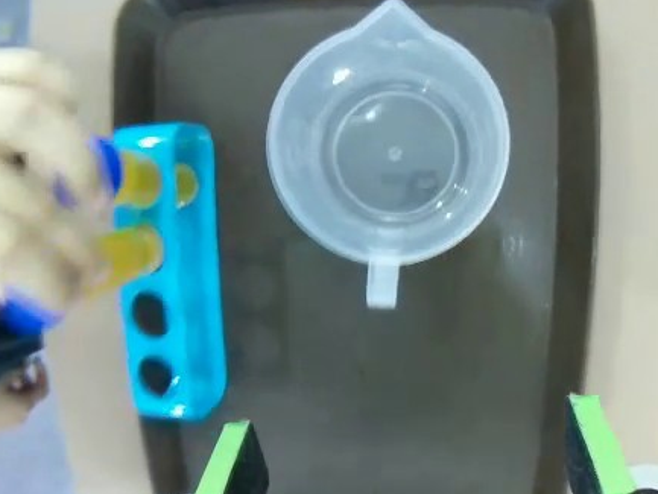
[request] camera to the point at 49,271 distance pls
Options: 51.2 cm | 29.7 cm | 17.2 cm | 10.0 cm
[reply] 17.2 cm
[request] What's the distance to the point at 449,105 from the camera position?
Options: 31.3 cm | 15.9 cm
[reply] 31.3 cm
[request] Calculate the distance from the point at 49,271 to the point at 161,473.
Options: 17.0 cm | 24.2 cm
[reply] 24.2 cm
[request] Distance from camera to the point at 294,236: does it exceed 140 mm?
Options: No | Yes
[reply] Yes
